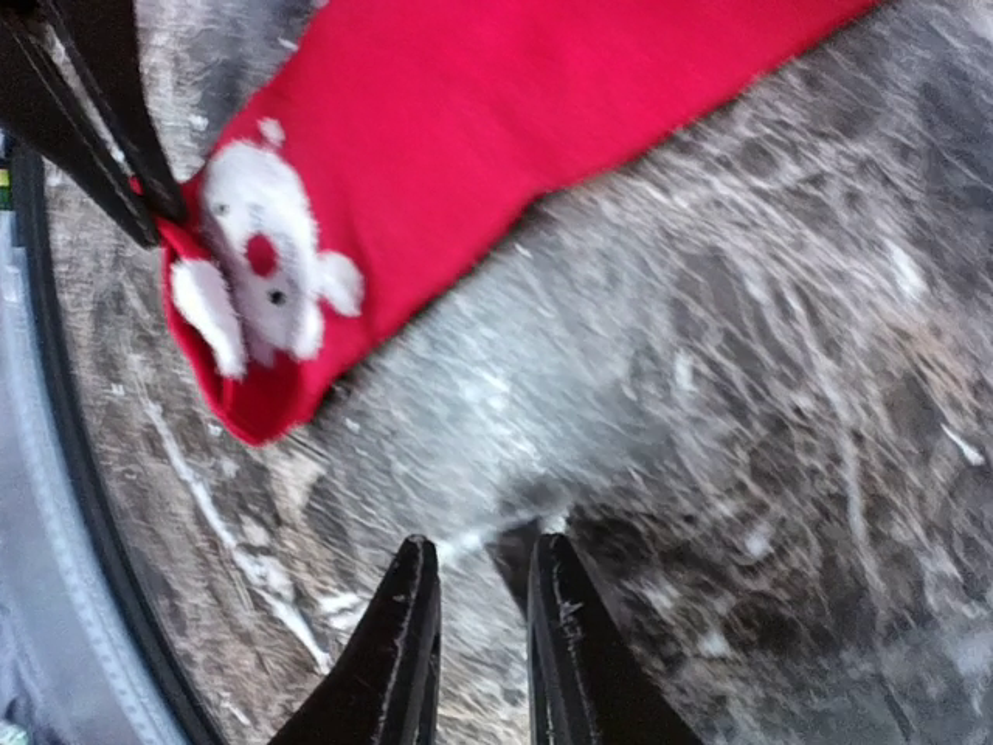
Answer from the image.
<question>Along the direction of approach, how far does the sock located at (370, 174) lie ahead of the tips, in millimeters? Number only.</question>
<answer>54</answer>
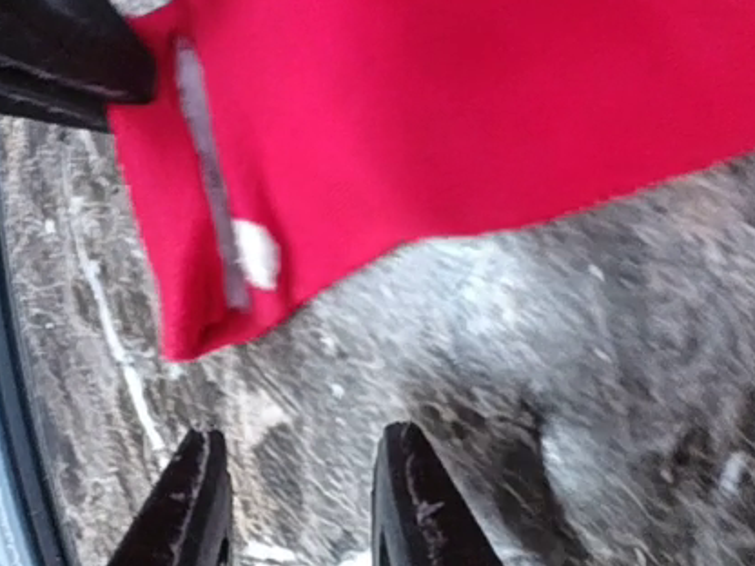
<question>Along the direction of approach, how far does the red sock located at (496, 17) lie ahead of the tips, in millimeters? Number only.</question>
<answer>38</answer>
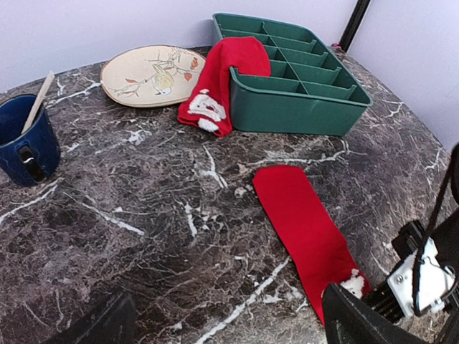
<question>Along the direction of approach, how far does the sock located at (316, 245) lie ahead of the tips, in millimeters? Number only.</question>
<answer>145</answer>
